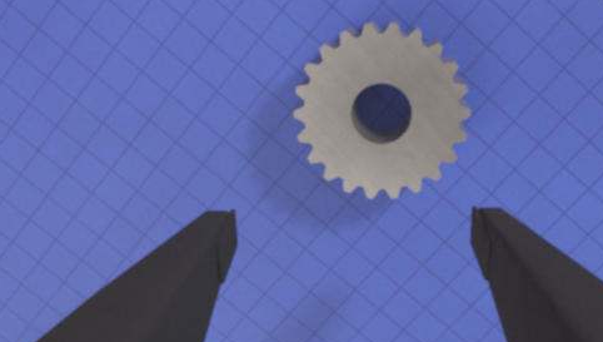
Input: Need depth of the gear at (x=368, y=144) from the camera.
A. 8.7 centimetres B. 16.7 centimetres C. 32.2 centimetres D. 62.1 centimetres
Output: B.
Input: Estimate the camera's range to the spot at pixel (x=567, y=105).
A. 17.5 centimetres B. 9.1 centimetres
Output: A.
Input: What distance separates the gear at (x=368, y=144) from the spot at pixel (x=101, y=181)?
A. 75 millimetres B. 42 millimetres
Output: A.
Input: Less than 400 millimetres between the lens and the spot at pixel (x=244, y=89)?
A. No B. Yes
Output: B.
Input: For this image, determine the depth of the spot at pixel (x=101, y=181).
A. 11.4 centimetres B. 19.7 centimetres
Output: B.
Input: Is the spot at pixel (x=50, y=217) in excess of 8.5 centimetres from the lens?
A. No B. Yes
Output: B.
